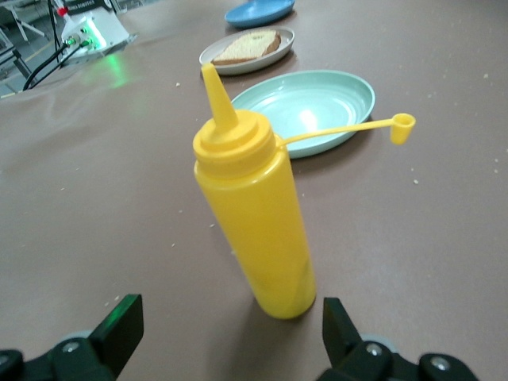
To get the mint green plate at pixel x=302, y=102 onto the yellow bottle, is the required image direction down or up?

down

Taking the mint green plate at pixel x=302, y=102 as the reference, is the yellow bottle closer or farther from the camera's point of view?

closer

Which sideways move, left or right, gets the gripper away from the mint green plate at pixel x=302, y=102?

left

